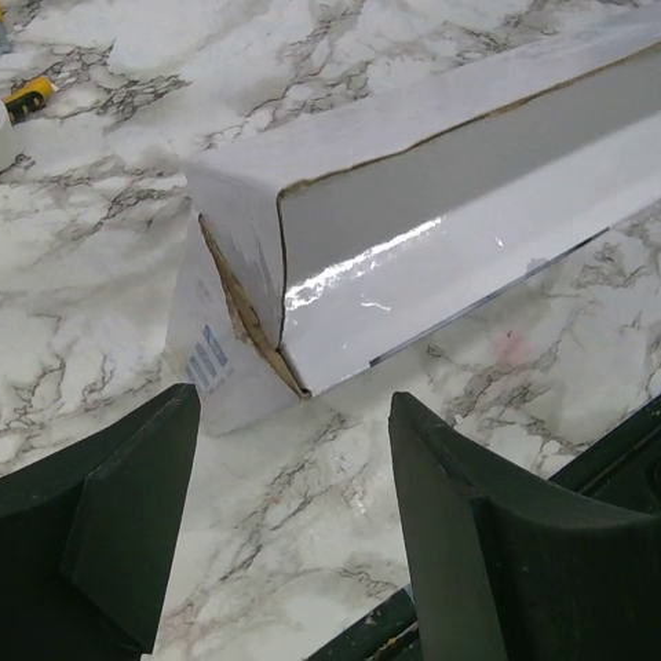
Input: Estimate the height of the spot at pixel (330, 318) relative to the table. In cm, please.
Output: 20.5
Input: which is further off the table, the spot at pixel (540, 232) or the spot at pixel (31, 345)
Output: spot at pixel (540, 232)
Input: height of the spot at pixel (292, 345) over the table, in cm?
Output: 20.5
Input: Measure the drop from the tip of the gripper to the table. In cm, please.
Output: 19.8
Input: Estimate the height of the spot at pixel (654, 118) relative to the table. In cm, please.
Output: 20.8
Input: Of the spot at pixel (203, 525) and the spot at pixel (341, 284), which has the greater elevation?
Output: spot at pixel (341, 284)
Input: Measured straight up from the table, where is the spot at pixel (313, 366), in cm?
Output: 20.6
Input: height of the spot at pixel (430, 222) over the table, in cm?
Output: 20.6
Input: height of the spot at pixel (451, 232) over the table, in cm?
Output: 20.6
